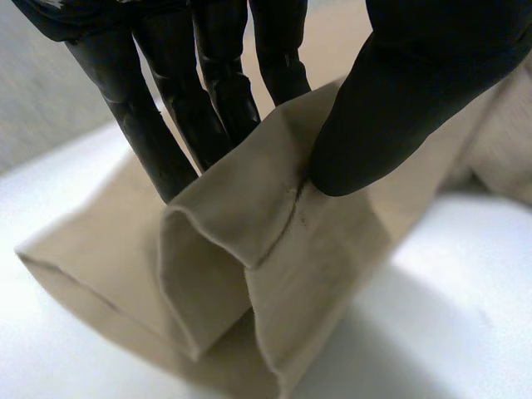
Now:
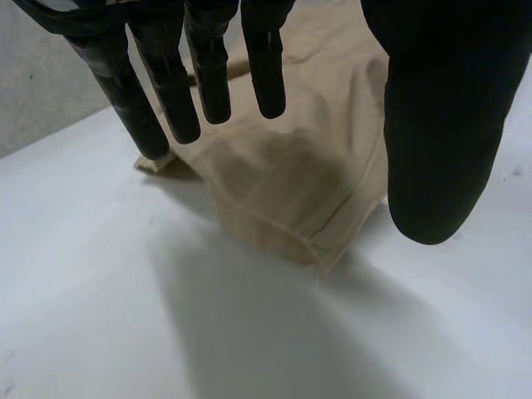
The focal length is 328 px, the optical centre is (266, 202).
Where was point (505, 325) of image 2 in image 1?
out of view
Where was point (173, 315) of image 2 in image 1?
out of view
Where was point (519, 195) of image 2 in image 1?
out of view
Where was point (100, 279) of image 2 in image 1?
[110, 342]
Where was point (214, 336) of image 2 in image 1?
out of view
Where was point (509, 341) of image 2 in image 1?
out of view
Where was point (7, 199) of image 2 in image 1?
[4, 227]
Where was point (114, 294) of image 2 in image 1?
[129, 366]
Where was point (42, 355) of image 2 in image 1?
out of view
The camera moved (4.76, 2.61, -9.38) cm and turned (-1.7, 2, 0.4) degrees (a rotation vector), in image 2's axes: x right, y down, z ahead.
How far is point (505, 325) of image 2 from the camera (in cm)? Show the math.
Match in image 1: out of view, so can't triangulate
Estimated depth ≈ 27.3 cm
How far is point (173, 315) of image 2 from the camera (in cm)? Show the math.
Match in image 1: out of view, so can't triangulate
Estimated depth ≈ 33.6 cm
